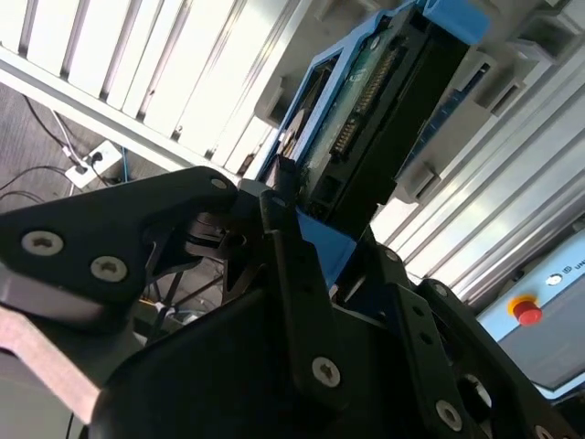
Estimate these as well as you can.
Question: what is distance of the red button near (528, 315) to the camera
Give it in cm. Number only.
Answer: 43.5

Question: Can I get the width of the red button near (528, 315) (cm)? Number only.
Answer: 2.8

